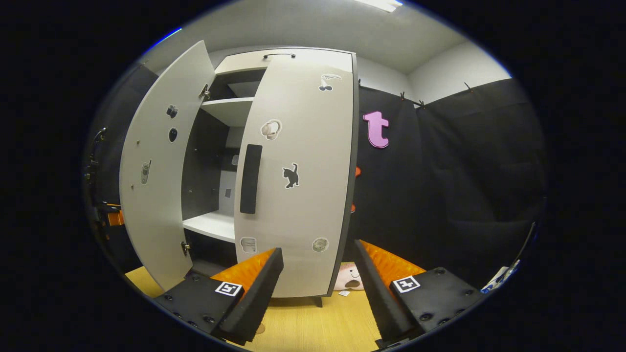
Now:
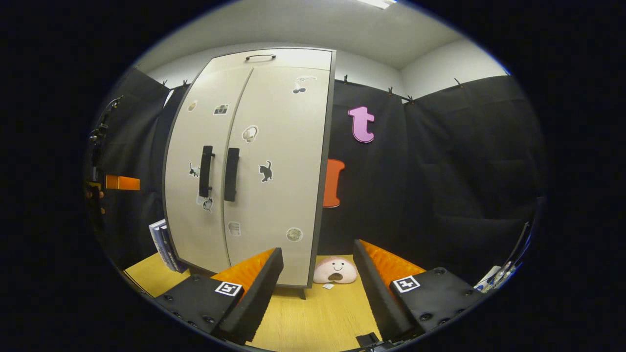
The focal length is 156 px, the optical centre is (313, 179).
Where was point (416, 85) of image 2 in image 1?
[426, 90]
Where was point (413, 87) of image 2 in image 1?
[423, 92]
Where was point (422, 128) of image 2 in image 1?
[435, 134]
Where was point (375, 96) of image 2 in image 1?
[388, 100]
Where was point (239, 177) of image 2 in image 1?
[261, 181]
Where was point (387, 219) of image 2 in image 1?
[401, 226]
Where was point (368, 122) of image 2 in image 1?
[383, 127]
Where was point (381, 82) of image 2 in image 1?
[391, 87]
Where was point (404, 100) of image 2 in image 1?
[416, 105]
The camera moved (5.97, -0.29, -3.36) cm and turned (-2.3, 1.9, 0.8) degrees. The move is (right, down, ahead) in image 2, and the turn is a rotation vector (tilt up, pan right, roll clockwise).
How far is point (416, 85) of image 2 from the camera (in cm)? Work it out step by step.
In image 1: (426, 90)
Lens distortion: too large to triangulate
Depth by eye ≈ 131.8 cm
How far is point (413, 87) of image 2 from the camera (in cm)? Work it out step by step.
In image 1: (423, 92)
Lens distortion: too large to triangulate
Depth by eye ≈ 137.9 cm
